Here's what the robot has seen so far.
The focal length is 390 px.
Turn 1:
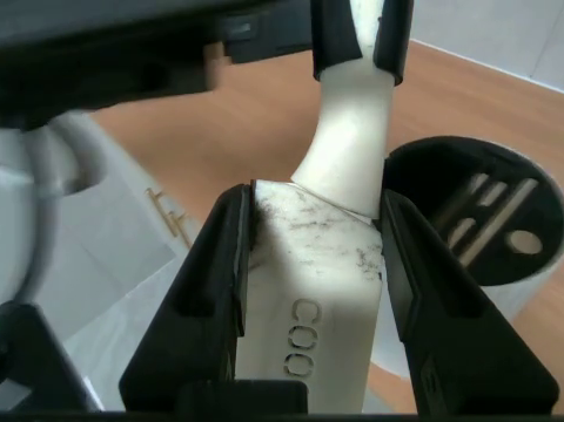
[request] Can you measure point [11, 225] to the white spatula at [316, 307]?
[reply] 117.9 cm.
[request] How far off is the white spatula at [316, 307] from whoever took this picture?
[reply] 11.6 cm.
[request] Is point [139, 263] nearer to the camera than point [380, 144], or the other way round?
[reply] Point [380, 144].
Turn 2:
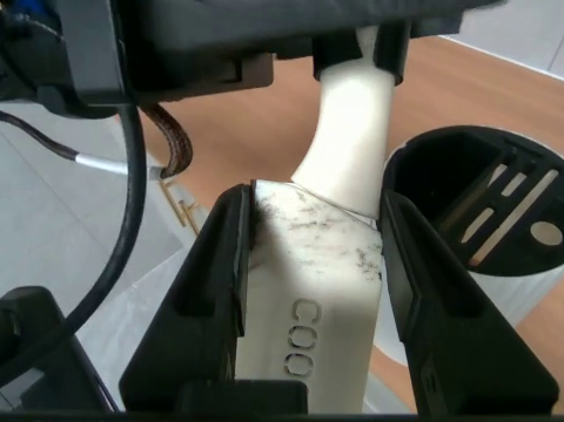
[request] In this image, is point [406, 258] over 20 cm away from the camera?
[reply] No.
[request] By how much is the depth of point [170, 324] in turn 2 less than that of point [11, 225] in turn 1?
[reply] 95.7 cm.
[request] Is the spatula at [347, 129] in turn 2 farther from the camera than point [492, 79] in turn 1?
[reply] No.
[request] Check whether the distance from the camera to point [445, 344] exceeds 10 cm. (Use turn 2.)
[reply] No.
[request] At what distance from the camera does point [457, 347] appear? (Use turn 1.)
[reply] 7.5 cm.
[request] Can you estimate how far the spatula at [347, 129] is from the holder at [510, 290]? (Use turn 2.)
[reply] 19.5 cm.
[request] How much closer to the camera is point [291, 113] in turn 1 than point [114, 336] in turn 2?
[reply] 59.0 cm.
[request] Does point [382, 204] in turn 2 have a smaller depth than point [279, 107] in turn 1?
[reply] Yes.
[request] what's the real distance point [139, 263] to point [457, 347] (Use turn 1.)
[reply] 136.1 cm.
